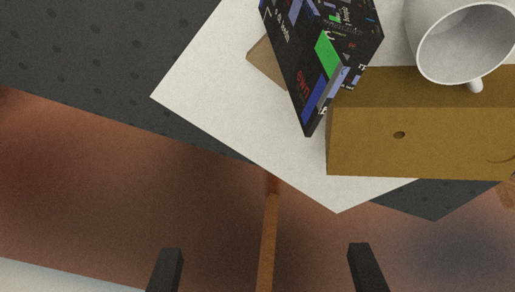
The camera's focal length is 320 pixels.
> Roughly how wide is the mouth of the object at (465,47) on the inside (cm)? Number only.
7
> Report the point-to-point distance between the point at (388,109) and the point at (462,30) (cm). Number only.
10
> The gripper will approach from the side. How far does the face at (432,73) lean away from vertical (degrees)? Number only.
1
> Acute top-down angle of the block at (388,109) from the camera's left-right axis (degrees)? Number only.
5
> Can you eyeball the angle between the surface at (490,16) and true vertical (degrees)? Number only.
3
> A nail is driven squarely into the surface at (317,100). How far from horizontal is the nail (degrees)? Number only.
18
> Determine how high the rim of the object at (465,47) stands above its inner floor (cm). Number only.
8
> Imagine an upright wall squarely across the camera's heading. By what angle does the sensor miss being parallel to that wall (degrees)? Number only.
43
